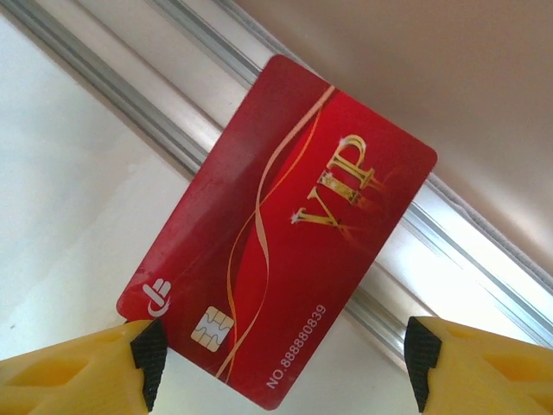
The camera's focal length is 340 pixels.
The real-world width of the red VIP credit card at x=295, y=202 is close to 5.1cm.
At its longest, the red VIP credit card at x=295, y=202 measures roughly 8.0cm.
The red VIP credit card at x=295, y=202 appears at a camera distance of 8.8cm.
